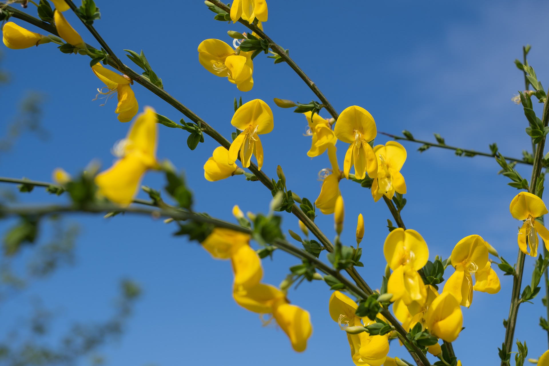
Which is at a greater distance from the camera, the yellow petal at column 445, row 318 or the bright yellow bloom at column 130, row 159?
1) the yellow petal 2) the bright yellow bloom
1)
From the camera, how far is pixel column 257, row 108?
1) 275 millimetres 2) 127 millimetres 3) 59 millimetres 4) 597 millimetres
1)
What's the distance from my viewpoint to the yellow flower bud at column 339, row 214?
1) 280 millimetres 2) 416 millimetres 3) 188 millimetres
3)
From the camera, how far is pixel column 396, row 182?
1) 137 millimetres 2) 272 millimetres
2)
